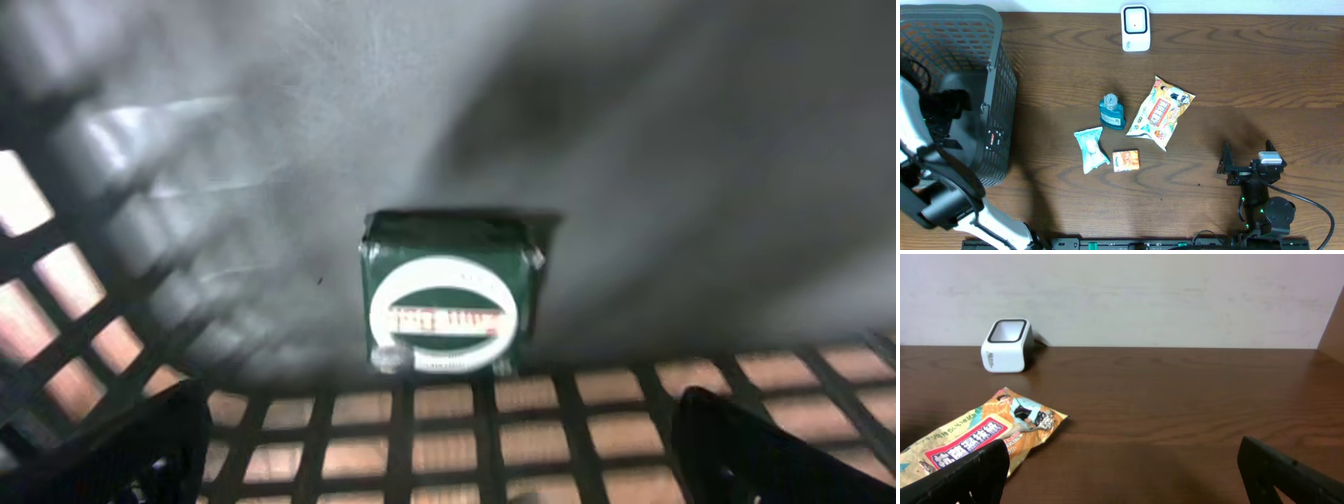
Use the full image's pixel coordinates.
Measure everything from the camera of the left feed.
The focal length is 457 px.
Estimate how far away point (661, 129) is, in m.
0.163
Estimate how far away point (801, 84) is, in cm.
15.6
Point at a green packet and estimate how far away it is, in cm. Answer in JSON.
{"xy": [451, 291], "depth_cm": 17.1}
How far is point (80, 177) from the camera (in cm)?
16.1
